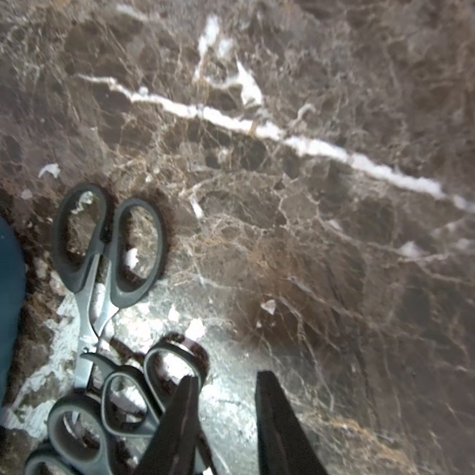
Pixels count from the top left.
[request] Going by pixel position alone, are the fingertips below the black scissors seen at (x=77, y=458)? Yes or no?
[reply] No.
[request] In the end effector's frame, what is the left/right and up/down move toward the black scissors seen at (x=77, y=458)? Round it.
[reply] You'd move 7 centimeters to the left and 6 centimeters down.
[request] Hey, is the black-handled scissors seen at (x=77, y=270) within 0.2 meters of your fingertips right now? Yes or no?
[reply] Yes.
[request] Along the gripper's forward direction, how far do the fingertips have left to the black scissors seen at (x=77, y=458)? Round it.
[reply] 1 centimeter in the pointing direction.
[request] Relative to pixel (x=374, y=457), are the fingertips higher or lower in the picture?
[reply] The fingertips are higher in the picture.
